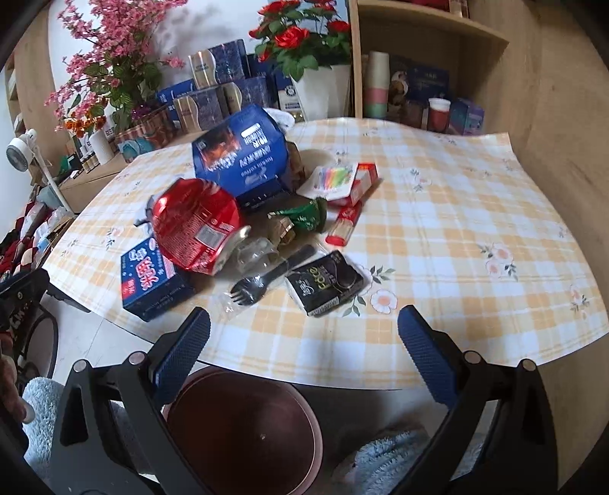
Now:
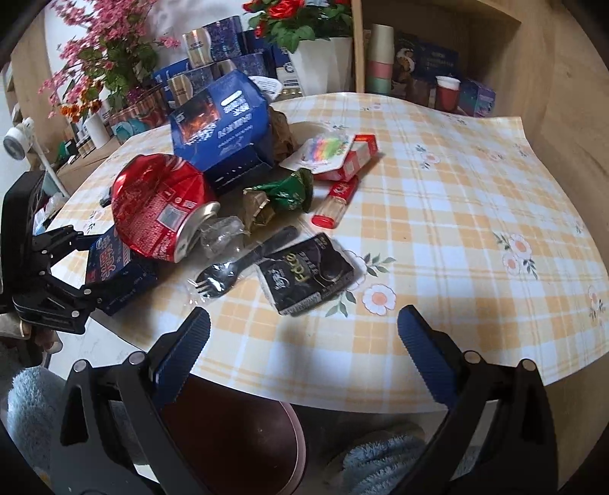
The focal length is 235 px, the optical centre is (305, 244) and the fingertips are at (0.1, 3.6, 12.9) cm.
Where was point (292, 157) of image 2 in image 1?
[305, 185]
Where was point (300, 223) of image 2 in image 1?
[316, 242]
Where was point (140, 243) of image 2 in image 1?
[179, 257]
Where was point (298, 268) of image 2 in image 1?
[320, 278]
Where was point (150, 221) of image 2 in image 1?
[189, 238]
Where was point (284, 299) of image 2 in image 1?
[311, 303]
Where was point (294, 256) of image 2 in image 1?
[316, 269]
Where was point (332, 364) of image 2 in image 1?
[350, 353]
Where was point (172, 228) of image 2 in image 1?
[211, 246]
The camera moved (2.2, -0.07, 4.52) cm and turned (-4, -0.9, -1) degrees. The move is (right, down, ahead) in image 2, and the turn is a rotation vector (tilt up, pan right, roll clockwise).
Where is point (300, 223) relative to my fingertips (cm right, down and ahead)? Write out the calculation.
Same point in image 1: (316, 242)
Lens distortion: small
With the camera's turn undone = (316, 242) rotated by (4, 0.9, 1) degrees = (320, 226)
Shift in x = 320 - 300 = 20 px
Pixels from centre = 320 - 305 = 15 px
Depth = (focal length × move right - pixels from centre × move ahead) / shift = (235 × 2.2 - 15 × 4.52) / 20 = (517 - 67.8) / 20 = 449.2 / 20 = 22.5 cm
Right of the camera = (x - centre x) × depth / focal length = (300 - 305) × 22.5 / 235 = -0.5 cm
Down from the camera = (y - centre y) × depth / focal length = (223 - 244) × 22.5 / 235 = -2.0 cm
From the fingertips = (right, down, depth) - fingertips = (-0.5, -2.0, 22.5) - (0.1, 3.6, 12.9) = (-0.6, -5.6, 9.6) cm
Between the fingers? no
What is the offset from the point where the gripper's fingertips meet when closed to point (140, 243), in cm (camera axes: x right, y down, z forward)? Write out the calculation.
Same point in image 1: (179, 257)
Lens distortion: too large to triangulate
Depth by eye ≈ 16.8 cm
Right of the camera ≈ -14.4 cm
Down from the camera ≈ -0.1 cm
From the fingertips = (right, down, depth) - fingertips = (-14.4, -0.1, 16.8) - (0.1, 3.6, 12.9) = (-14.5, -3.7, 3.9) cm
Between the fingers? no
